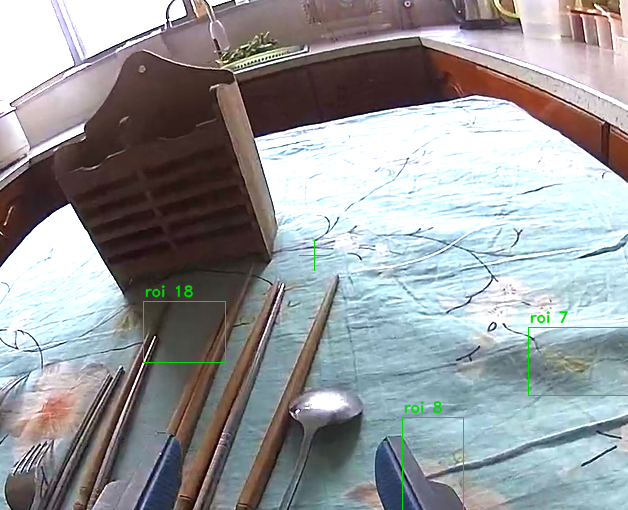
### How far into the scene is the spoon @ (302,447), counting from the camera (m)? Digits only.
0.170

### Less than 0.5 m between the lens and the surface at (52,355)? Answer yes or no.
Yes

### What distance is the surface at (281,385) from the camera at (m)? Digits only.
0.210

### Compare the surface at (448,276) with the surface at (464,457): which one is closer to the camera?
surface at (464,457)

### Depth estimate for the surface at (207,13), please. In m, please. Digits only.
1.501

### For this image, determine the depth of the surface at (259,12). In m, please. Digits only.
1.526

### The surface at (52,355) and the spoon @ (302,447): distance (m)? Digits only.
0.225

